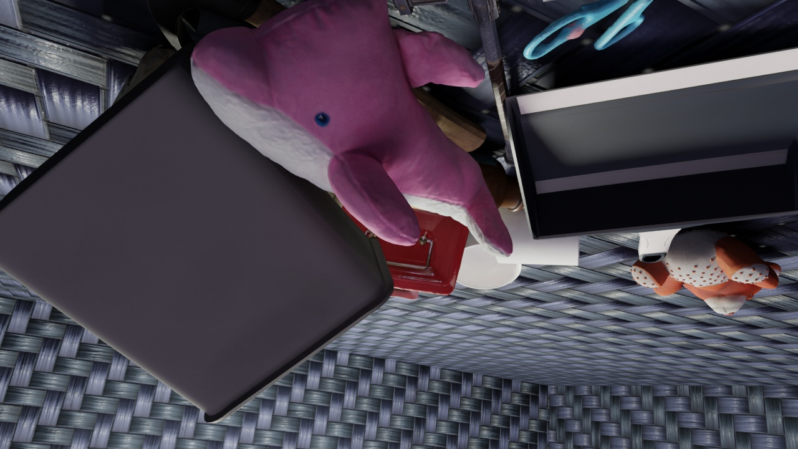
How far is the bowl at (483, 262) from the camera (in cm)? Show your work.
Endpoints: (465, 245), (518, 276)
True span ≈ 8.8 cm
Span in pixels = sqrt((518 - 465)^2 + (276 - 245)^2) = 61 px
Focal length ≈ 570 px
Distance from the camera = focal length * true span / span in pixels = 570 * 8.8 / 61 = 82.2 cm
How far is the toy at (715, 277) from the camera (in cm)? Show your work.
Endpoints: (630, 271), (780, 267)
True span ≈ 20.0 cm
Span in pixels = sqrt((780 - 630)^2 + (271 - 267)^2) = 150 px
Distance from the camera = focal length * true span / span in pixels = 570 * 20.0 / 150 = 76.0 cm
